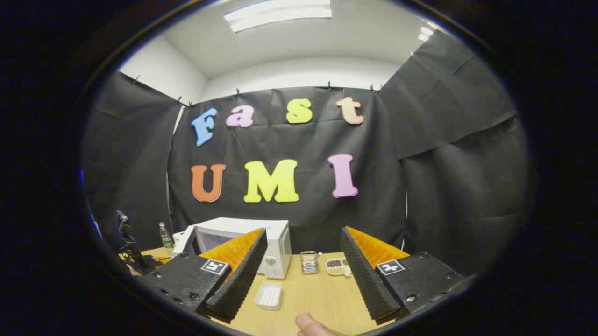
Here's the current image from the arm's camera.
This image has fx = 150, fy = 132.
> Find which of the table near <317, 294> and pixel <164, 166> lies farther from the camera.
pixel <164, 166>
> What's the z-distance of pixel <224, 117> from the camera?
107 cm
> Pixel <403, 115> or pixel <194, 199>, farther from camera?
pixel <194, 199>
> depth of pixel <295, 99>
103 cm
> Is distance camera to pixel <412, 116> smaller than 40 cm?
no
> What's the range from the camera to pixel <224, 135>?
105 cm
